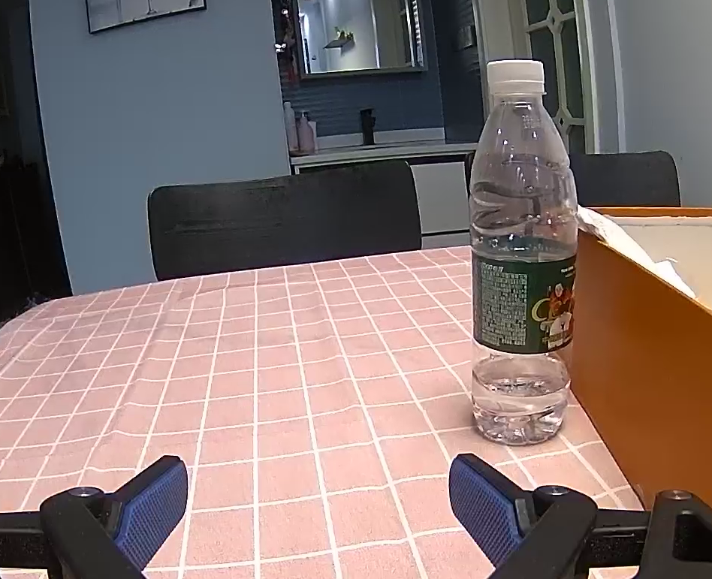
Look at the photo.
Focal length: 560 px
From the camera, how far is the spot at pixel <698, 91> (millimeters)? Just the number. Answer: 1001
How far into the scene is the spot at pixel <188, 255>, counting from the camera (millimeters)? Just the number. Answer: 819
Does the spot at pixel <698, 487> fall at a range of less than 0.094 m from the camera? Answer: No.
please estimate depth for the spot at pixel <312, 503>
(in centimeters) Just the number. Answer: 30.4
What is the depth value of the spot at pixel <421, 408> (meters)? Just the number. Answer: 0.402
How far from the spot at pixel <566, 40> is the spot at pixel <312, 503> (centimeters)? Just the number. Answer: 181.3
